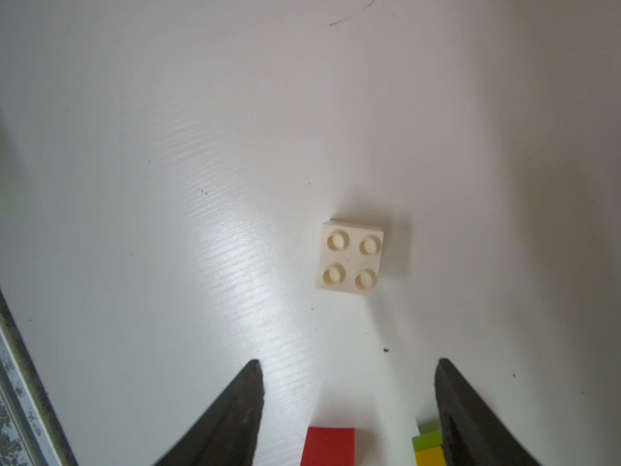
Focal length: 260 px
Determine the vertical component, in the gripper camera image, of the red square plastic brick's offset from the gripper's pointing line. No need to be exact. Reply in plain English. Move 0.10 metres down.
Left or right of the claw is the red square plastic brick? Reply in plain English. Left for the red square plastic brick.
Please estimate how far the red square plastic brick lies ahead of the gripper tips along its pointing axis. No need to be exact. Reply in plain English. Looks like 0.03 metres.
